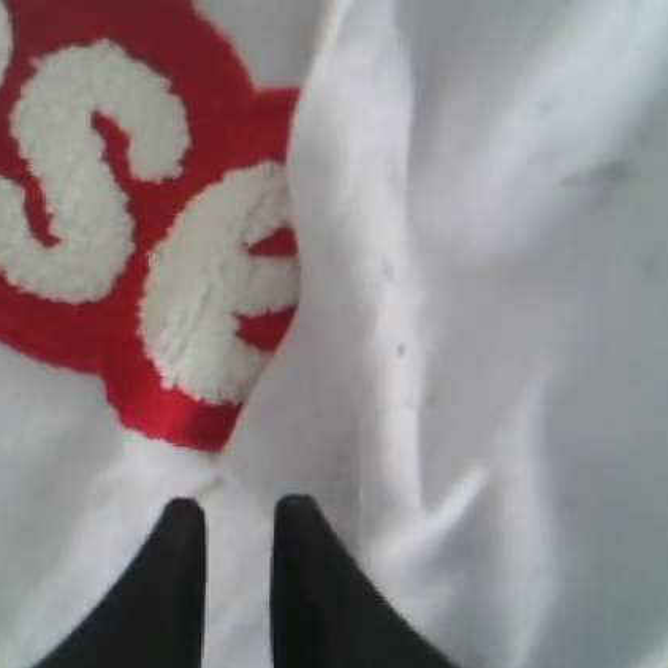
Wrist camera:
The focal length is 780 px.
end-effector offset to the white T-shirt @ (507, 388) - Right by 1.9 inches, up by 0.6 inches, forward by 1.1 inches
